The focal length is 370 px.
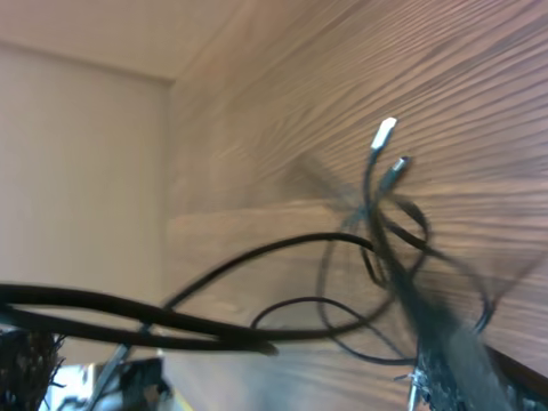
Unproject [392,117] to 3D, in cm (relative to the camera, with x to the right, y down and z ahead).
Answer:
(11.2, -8.5, 36.4)

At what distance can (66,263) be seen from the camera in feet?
2.939

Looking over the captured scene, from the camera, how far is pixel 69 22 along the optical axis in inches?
28.60

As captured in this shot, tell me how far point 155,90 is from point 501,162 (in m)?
0.955

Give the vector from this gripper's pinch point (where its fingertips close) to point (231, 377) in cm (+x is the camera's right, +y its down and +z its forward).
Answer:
(-6.7, 26.1, 53.9)

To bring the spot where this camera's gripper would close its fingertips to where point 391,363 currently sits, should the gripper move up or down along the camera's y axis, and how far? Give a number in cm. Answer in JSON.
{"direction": "down", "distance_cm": 11.2}

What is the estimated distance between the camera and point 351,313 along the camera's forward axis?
1.306 ft

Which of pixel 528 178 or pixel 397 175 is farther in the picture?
pixel 397 175

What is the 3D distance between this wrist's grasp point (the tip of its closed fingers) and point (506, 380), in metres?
0.055

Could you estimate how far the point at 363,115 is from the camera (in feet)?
1.300

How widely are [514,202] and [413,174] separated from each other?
87 millimetres

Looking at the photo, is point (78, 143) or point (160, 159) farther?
point (160, 159)

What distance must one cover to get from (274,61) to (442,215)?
0.355 metres

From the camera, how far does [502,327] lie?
27.3 centimetres

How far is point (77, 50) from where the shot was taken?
2.737 ft

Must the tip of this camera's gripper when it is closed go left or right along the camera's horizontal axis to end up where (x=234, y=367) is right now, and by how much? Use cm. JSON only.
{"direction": "left", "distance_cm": 6.0}

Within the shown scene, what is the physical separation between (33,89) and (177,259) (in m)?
0.560

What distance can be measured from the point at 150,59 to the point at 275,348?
2.417 feet

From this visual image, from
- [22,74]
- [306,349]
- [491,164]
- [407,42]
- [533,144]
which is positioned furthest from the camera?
[22,74]

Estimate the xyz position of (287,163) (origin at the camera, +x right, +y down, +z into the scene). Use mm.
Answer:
(17, -57, 515)

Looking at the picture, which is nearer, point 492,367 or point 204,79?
point 492,367

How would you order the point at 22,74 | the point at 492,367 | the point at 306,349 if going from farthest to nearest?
the point at 22,74 > the point at 306,349 > the point at 492,367

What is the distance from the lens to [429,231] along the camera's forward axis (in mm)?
325

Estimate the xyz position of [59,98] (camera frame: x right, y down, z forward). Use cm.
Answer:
(-55.1, -27.5, 91.0)

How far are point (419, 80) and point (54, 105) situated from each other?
35.49 inches

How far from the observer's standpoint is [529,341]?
0.259 m

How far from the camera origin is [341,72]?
1.402 ft
